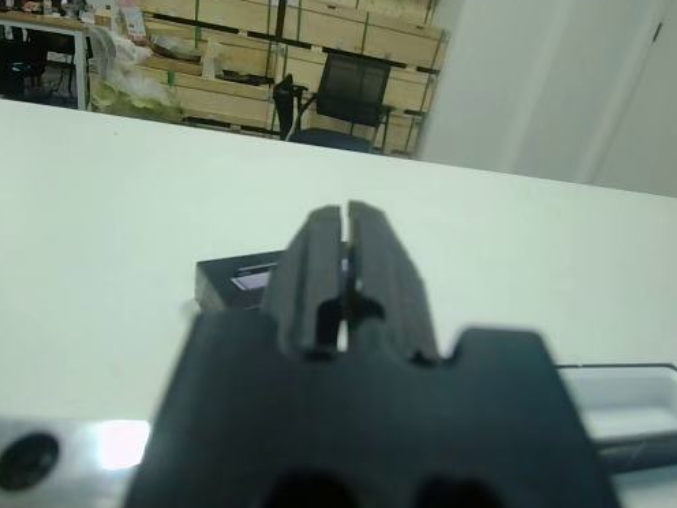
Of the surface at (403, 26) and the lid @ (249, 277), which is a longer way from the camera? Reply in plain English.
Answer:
Of the surface at (403, 26) and the lid @ (249, 277), the one farther from the camera is the surface at (403, 26).
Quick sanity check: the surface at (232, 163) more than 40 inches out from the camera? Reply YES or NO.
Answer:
NO
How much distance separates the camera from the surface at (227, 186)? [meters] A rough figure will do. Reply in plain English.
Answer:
The surface at (227, 186) is at a depth of 0.43 meters.
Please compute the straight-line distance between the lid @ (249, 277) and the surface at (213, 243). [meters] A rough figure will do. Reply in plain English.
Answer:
From the lid @ (249, 277) to the surface at (213, 243) it is 0.10 meters.
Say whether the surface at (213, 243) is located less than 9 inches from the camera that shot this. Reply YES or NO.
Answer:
NO
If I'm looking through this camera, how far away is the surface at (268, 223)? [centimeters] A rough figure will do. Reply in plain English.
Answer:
The camera is separated from the surface at (268, 223) by 36 centimeters.
